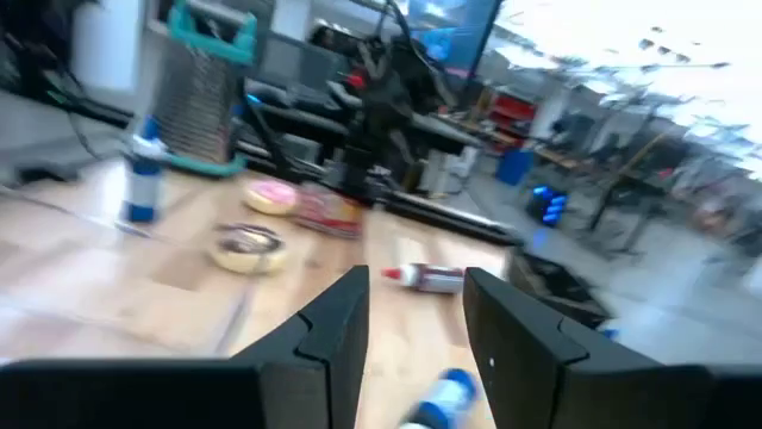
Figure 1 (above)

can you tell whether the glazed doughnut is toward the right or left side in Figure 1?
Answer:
Left.
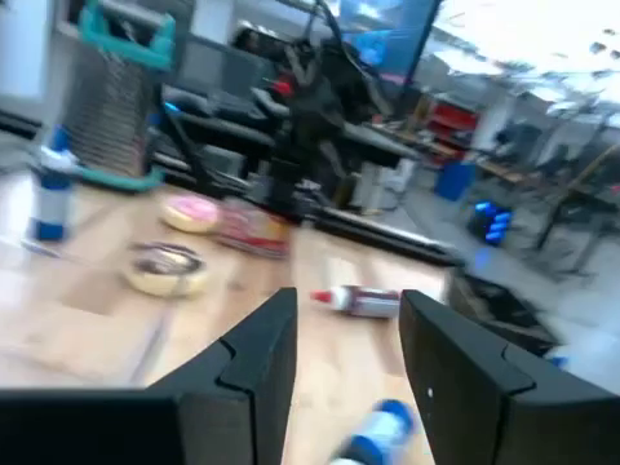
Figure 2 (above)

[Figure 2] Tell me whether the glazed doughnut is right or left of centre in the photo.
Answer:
Left.
